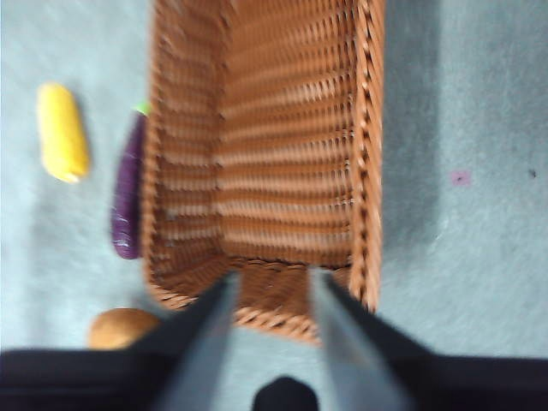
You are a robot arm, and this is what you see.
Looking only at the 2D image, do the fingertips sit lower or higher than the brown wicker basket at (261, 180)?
lower
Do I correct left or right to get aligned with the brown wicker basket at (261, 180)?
left
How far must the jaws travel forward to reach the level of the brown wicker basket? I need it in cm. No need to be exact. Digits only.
18
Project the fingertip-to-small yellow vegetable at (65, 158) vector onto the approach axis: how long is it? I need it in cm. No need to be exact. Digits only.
33
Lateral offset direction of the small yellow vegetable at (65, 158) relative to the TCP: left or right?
left
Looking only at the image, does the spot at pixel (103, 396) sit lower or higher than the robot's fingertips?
lower
